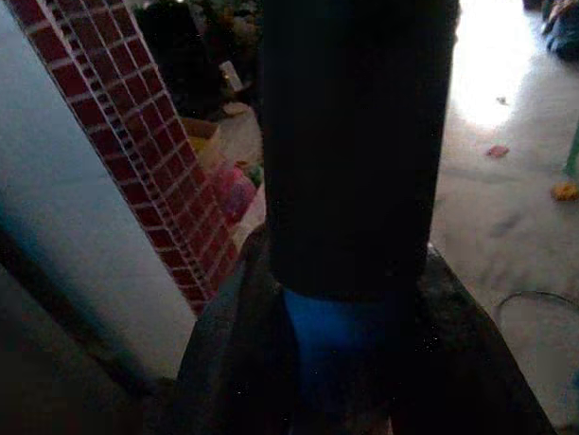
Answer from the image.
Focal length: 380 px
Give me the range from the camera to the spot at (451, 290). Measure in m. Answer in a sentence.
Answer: Judging by eye, the spot at (451, 290) is 0.069m from the camera.
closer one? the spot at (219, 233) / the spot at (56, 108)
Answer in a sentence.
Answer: Of the spot at (56, 108) and the spot at (219, 233), the one nearer the lens is the spot at (56, 108).
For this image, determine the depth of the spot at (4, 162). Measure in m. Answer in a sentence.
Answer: The camera sees the spot at (4, 162) at a depth of 0.696m.
